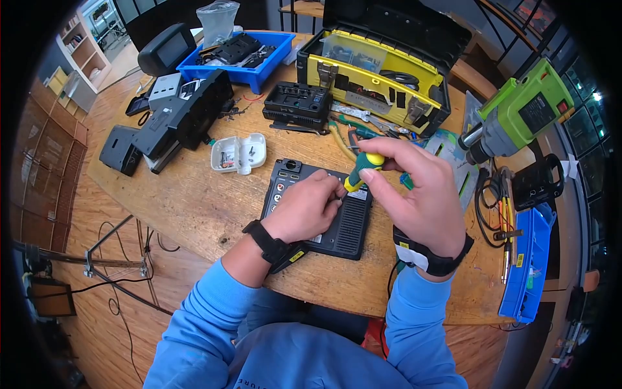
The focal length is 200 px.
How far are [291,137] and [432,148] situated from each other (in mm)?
334

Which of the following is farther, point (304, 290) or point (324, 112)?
point (324, 112)

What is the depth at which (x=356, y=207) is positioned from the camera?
0.350 metres

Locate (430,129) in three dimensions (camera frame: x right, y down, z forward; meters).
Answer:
(0.281, -0.174, 0.395)

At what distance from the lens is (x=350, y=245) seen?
1.100ft

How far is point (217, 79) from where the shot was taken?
35.9cm

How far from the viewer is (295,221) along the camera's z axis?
0.264 meters

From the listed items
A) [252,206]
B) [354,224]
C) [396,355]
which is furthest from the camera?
[252,206]

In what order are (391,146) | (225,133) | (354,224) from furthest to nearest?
(225,133) → (354,224) → (391,146)

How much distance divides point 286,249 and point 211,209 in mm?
207

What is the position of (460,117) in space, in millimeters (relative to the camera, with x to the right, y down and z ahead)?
(490, -282, 484)

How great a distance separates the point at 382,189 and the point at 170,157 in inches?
18.73

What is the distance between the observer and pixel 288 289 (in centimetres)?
34.6

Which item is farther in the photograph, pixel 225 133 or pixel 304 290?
pixel 225 133

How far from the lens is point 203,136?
41.1cm

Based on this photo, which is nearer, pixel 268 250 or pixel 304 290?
pixel 268 250

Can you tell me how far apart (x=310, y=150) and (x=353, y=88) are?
0.174 metres

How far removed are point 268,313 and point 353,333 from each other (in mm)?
273

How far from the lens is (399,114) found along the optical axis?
0.398 metres

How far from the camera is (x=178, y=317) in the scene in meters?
0.199

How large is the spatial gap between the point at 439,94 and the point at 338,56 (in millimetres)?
274

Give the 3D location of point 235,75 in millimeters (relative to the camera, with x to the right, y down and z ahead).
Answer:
(-189, -308, 387)

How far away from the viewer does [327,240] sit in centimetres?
34.6
